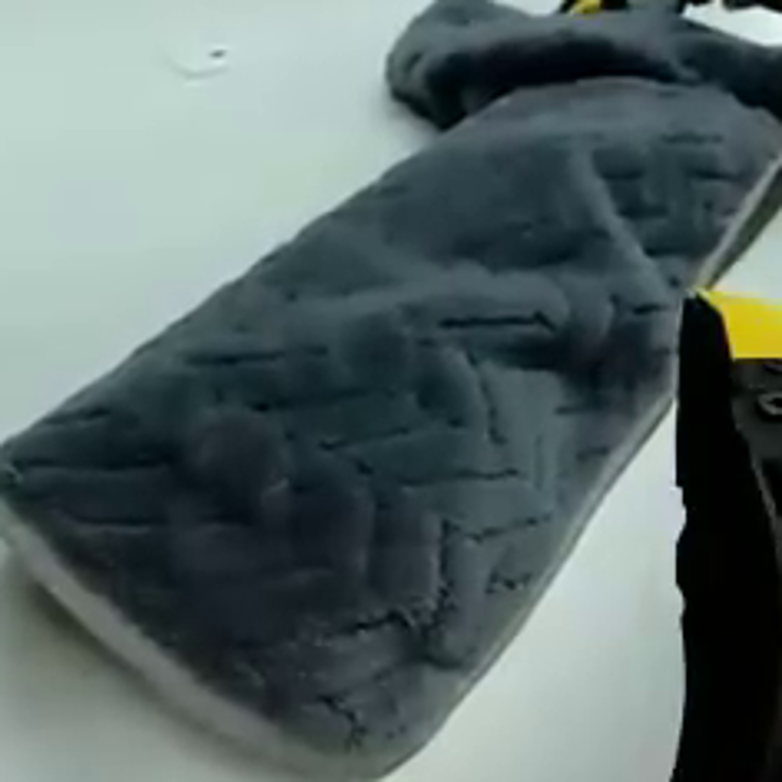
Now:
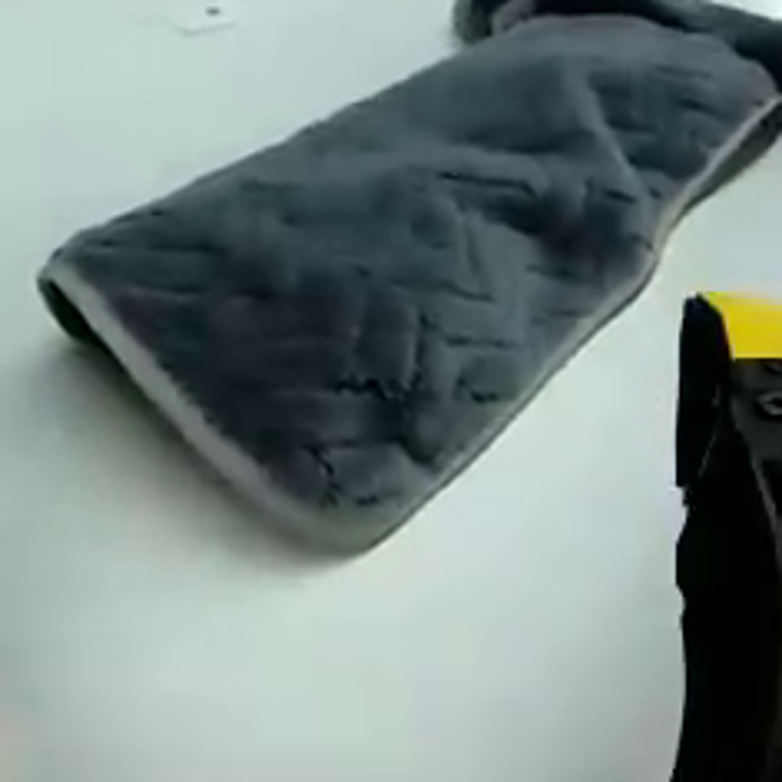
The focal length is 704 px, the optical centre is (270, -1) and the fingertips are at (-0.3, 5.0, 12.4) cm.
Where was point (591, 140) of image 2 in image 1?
[608, 242]
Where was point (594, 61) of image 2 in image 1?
[597, 138]
